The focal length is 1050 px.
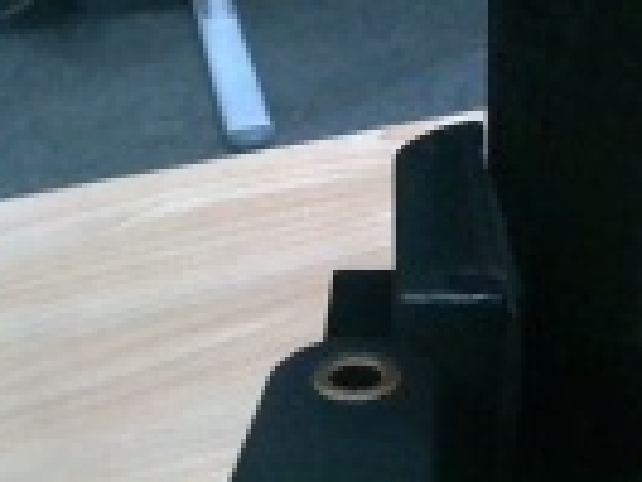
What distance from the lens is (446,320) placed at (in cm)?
7.8

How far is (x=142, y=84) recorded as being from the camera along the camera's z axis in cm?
161.8

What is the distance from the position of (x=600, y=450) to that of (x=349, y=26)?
170.8cm

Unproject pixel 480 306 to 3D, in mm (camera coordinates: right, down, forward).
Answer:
(12, 5, 77)

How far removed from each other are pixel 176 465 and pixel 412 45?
1382mm

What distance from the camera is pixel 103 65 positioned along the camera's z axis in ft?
5.49

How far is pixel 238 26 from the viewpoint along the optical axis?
5.724ft

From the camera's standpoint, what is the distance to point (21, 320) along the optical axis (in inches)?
17.14

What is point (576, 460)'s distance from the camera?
2.83 inches

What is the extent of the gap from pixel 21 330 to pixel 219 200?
10.7 centimetres

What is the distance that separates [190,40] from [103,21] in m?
0.17

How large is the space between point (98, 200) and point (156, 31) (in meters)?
1.30

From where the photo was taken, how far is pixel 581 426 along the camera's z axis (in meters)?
0.07

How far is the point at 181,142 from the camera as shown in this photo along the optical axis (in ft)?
4.93

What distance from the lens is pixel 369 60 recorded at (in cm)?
165.6

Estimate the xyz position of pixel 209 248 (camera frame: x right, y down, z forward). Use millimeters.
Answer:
(-47, 2, 462)

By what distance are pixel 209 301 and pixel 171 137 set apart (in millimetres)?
1102

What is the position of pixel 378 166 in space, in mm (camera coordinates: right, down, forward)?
(29, -36, 500)
